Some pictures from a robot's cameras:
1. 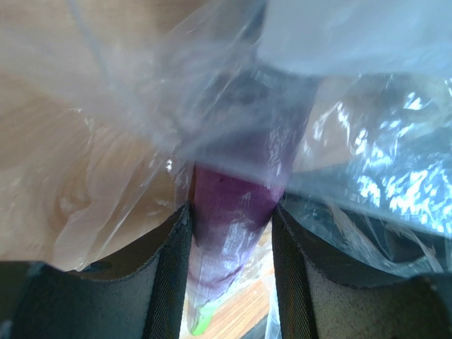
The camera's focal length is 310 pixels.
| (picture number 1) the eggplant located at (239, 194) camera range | 13.0 cm |
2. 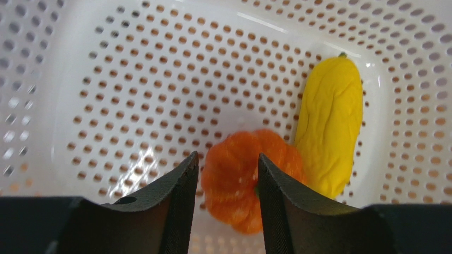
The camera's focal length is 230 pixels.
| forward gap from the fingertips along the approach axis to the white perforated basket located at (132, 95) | 6.0 cm |
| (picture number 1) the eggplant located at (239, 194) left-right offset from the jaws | right 0.3 cm |
